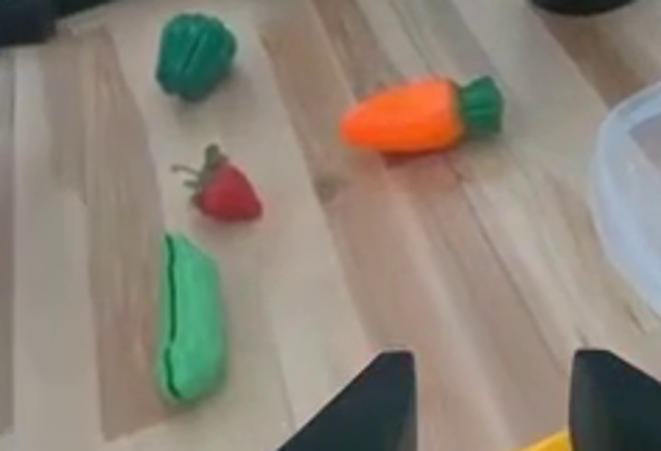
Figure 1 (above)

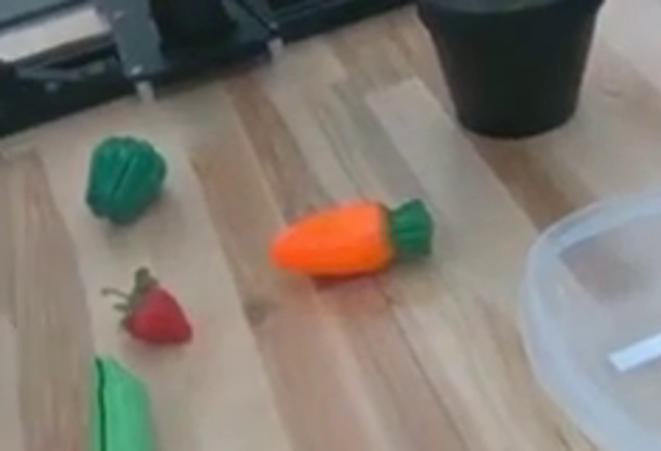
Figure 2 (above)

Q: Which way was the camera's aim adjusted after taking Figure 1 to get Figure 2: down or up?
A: Up.
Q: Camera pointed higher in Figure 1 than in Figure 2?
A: No.
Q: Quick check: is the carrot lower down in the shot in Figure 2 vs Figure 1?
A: Yes.
